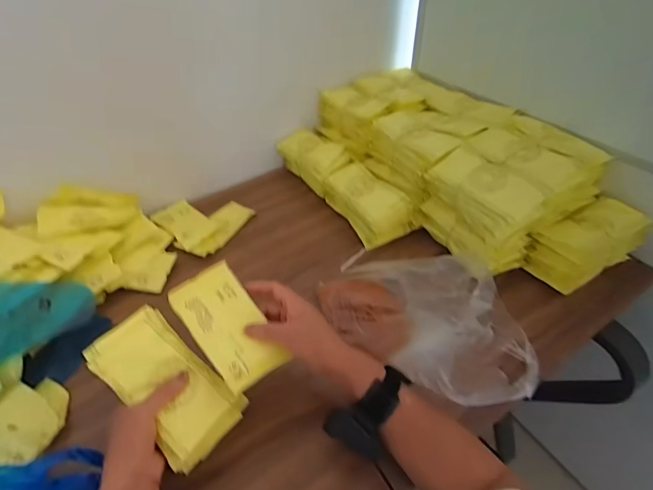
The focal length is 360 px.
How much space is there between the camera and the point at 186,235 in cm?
73.0

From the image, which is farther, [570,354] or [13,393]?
[570,354]

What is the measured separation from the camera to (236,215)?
0.785 metres

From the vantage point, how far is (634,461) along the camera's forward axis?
998mm

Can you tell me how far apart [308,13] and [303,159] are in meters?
0.379

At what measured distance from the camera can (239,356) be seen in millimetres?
439

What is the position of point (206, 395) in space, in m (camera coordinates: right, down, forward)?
(-0.144, 0.179, 0.439)

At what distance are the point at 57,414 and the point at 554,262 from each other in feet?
2.585

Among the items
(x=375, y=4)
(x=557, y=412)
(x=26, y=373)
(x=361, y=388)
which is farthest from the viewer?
(x=557, y=412)

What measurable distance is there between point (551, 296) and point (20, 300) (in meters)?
0.858

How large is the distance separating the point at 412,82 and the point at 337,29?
23.3 cm

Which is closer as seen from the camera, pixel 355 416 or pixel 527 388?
pixel 355 416

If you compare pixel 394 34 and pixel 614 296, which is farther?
pixel 394 34

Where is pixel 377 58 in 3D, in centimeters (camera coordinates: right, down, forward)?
(13.2, -49.2, 94.5)

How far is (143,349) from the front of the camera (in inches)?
17.00

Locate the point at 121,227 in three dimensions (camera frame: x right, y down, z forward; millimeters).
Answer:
(-405, -35, 705)

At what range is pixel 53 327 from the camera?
0.558 m

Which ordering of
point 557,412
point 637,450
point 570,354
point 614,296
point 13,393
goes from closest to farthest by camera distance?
1. point 13,393
2. point 614,296
3. point 570,354
4. point 637,450
5. point 557,412

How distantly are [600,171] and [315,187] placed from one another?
53.6cm

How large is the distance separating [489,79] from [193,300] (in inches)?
30.18

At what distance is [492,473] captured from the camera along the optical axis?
409mm

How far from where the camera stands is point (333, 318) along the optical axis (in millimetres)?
591

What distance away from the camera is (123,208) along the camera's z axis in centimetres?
73.2
